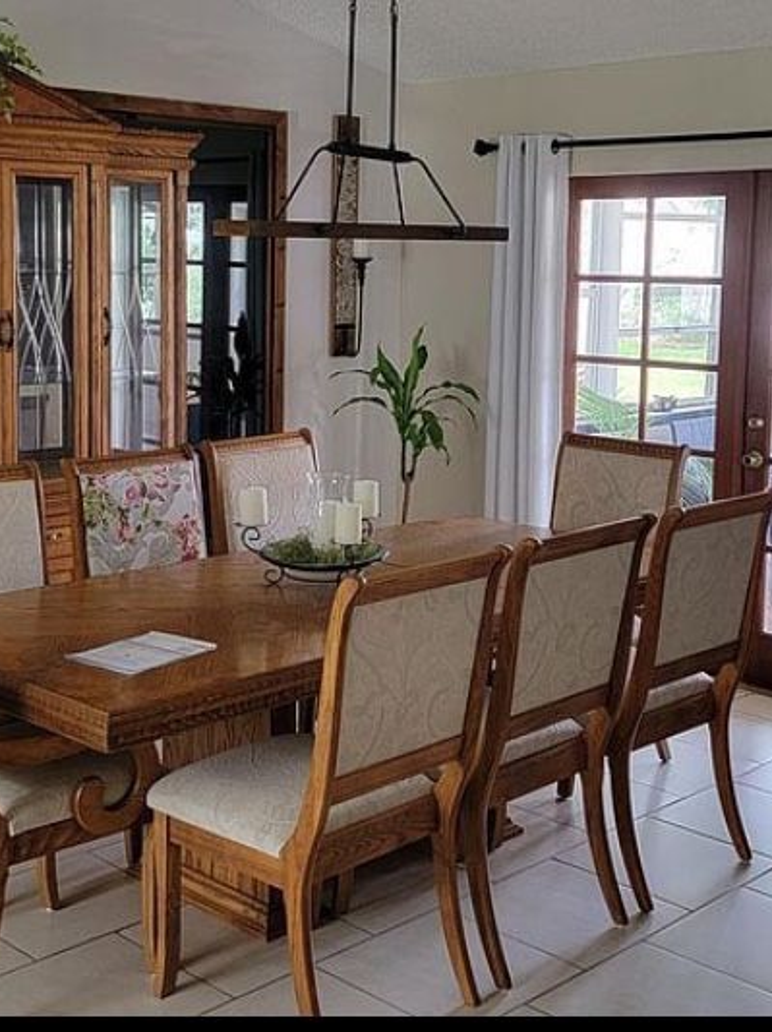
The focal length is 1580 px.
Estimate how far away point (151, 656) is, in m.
3.27
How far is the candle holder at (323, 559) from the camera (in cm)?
391.4
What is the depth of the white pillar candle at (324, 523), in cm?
396.9
